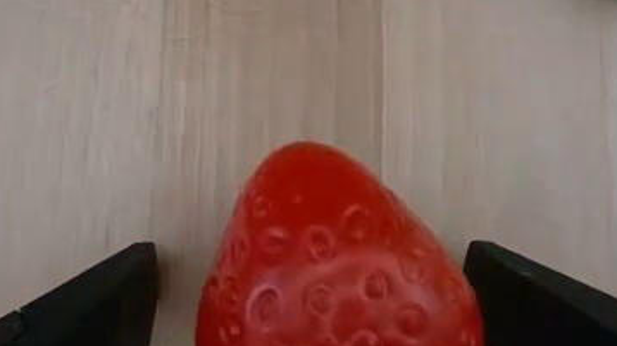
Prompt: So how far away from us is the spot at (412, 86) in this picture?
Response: 12.3 cm

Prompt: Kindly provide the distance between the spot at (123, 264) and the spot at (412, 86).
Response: 7.1 cm

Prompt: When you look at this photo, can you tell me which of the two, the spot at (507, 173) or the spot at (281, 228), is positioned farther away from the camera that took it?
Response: the spot at (507, 173)

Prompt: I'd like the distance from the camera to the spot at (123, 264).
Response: 8.9 cm

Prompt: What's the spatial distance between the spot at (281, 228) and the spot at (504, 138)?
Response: 6.7 cm

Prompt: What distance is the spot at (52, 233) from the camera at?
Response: 10.8 cm

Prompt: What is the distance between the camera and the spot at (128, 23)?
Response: 11.7 cm

